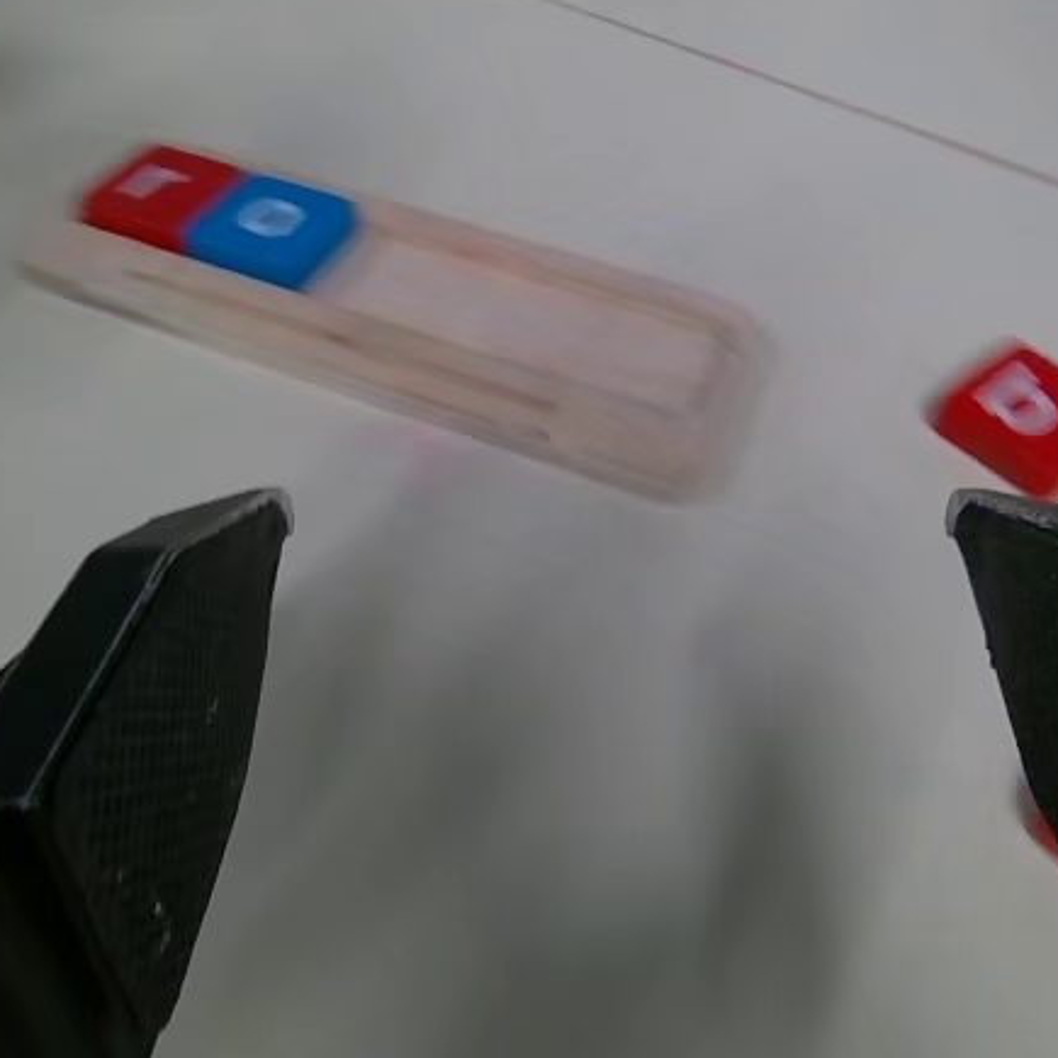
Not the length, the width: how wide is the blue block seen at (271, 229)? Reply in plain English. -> About 0.03 meters across.
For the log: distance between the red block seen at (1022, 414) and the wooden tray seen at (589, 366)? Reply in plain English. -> Around 0.09 meters, point to point.
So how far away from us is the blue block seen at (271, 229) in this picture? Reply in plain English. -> 0.23 meters from the camera.
